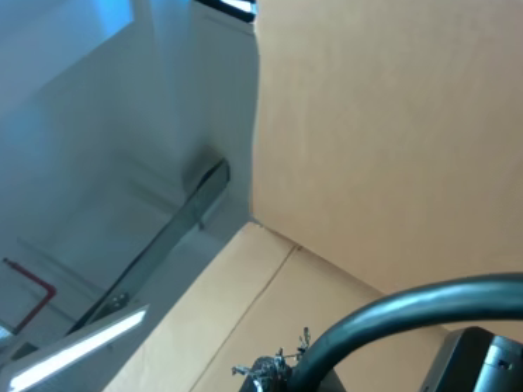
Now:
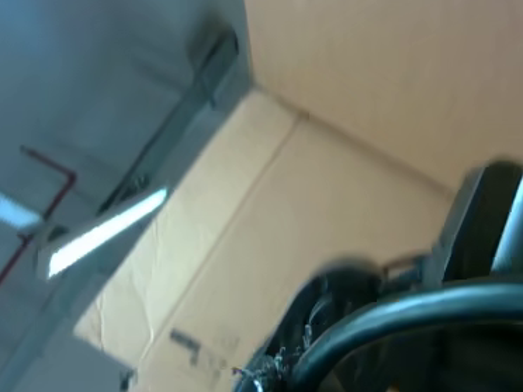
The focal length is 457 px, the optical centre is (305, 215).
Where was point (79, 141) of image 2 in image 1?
[64, 255]
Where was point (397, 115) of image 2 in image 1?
[386, 254]
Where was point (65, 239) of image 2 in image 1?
[30, 358]
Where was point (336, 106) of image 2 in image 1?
[329, 242]
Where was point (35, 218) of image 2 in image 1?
[5, 333]
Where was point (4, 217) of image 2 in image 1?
out of view
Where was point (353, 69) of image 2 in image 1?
[347, 212]
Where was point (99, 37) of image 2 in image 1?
[100, 159]
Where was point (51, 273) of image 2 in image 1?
out of view
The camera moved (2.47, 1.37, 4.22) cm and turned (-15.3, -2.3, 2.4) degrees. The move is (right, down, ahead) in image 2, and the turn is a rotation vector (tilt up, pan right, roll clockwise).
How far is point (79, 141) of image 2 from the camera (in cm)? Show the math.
Match in image 1: (64, 255)
Lens distortion: small
Without the rotation = (64, 255) rotated by (15.3, 2.3, -2.4) degrees = (84, 142)
Parallax in x = 84 - 79 = 5 px, too small to triangulate
Depth by eye ≈ 380.7 cm
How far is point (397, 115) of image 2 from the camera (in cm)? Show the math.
Match in image 1: (386, 254)
Lens distortion: small
Without the rotation = (386, 254) rotated by (15.3, 2.3, -2.4) degrees = (405, 127)
Parallax in y = 127 - 115 = 12 px
Pixels from centre = 127 - 215 = -88 px
Depth = (focal length · move down - pixels from centre · move ahead) / parallax = (457 · 1.37 - (-88) · 4.22) / 12 = (626.09 - (-371.36)) / 12 = 997.45 / 12 = 83.1 cm
